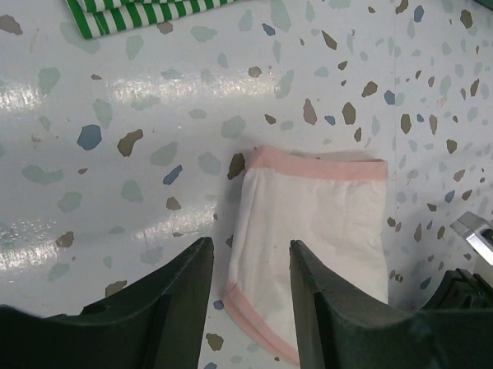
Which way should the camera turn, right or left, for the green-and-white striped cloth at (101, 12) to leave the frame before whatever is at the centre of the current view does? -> right
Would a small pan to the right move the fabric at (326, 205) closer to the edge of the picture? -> no
